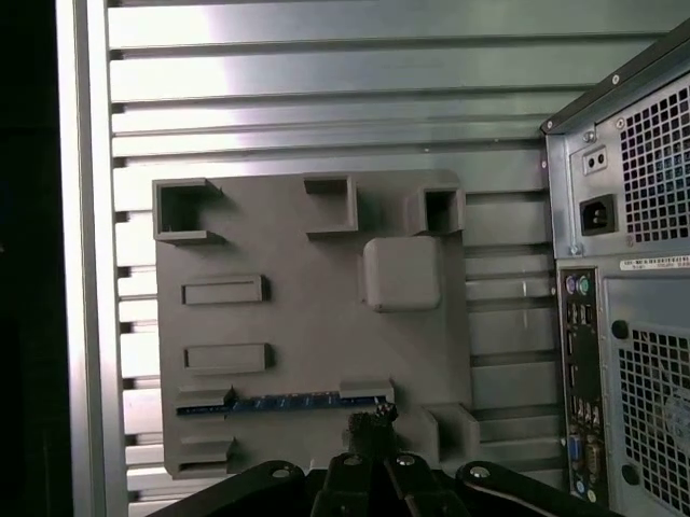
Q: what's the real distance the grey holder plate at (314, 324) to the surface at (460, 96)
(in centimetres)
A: 20.0cm
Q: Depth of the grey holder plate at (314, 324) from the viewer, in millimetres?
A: Roughly 299mm.
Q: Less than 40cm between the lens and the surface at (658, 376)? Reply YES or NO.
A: YES.
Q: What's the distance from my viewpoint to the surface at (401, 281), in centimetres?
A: It's 16.4cm away.
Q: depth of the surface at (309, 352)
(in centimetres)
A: 29.9cm.
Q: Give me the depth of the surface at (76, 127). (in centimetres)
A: Estimated at 30.4cm.
